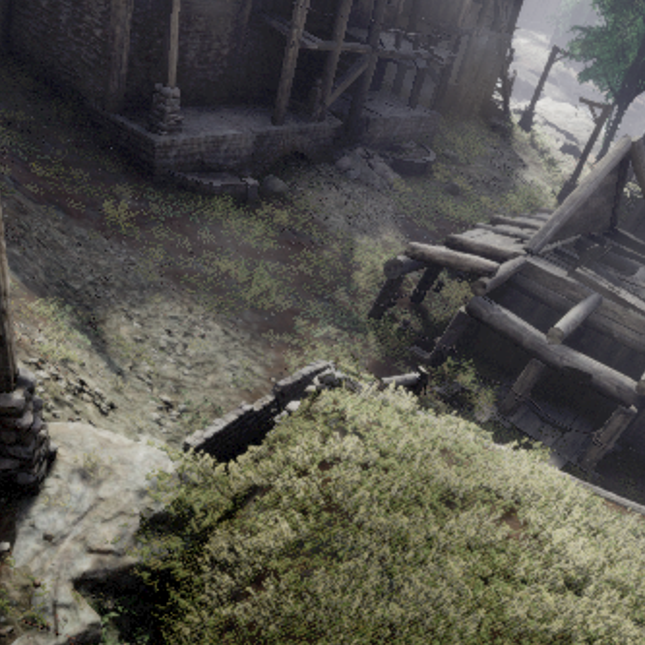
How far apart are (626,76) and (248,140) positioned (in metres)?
29.3

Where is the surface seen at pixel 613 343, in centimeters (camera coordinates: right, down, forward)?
(749, 64, 1603)

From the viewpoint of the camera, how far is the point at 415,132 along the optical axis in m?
29.1

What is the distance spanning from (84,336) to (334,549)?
25.9ft

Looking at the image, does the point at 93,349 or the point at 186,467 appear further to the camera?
the point at 93,349

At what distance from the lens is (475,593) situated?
6426 mm

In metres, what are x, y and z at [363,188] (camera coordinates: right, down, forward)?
(1.57, -4.86, 24.74)

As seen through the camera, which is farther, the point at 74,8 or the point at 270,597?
the point at 74,8

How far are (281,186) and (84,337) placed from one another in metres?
10.4

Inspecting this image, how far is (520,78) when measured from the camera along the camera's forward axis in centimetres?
6683

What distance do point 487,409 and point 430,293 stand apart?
595 cm

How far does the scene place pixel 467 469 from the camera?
321 inches

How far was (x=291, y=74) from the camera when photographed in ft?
72.3

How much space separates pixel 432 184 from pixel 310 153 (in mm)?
6441

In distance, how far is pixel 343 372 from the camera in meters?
9.93

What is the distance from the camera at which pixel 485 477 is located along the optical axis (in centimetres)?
811

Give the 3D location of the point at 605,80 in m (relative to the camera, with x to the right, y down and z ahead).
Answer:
(17.05, -14.12, 40.14)

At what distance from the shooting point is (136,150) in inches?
749

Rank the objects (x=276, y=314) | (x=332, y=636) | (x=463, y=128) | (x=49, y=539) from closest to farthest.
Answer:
(x=332, y=636)
(x=49, y=539)
(x=276, y=314)
(x=463, y=128)

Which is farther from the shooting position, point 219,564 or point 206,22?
point 206,22

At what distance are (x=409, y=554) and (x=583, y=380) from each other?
9.45 m

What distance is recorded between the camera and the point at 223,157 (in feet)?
67.9

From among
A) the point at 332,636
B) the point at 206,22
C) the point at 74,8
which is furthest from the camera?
the point at 206,22
